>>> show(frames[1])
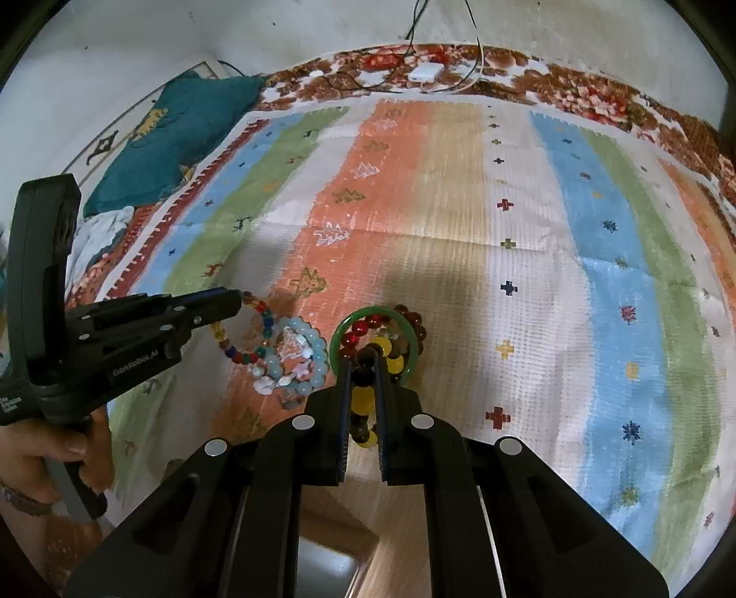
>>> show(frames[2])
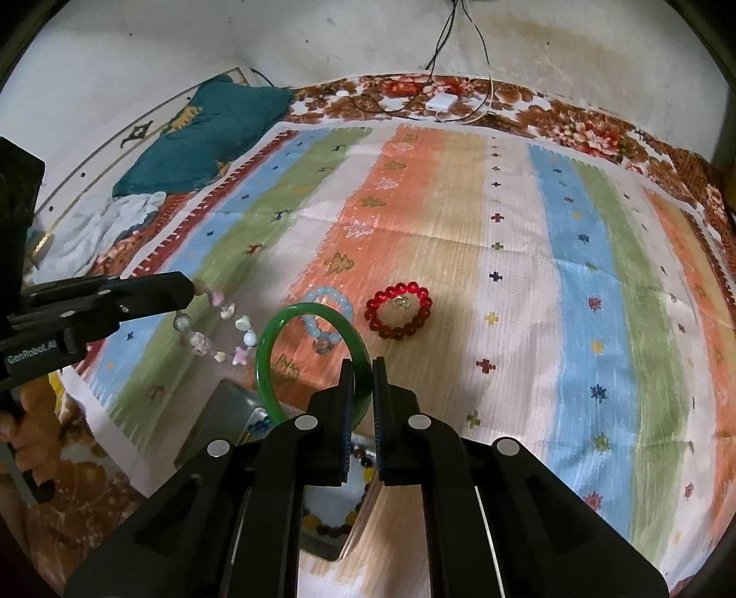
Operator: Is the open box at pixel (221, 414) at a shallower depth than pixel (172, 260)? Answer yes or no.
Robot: yes
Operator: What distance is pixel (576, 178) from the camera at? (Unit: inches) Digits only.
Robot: 16.8
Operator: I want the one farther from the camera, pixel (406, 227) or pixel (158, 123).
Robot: pixel (158, 123)
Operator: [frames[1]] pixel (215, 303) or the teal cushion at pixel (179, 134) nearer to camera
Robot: pixel (215, 303)
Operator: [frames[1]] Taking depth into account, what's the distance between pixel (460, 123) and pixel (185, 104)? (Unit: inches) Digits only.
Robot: 31.5
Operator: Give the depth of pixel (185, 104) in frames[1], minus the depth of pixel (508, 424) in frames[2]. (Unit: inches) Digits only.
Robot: 14.5
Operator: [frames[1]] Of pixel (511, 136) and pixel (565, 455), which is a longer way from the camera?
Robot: pixel (511, 136)
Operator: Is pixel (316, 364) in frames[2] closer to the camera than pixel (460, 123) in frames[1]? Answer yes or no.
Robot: yes
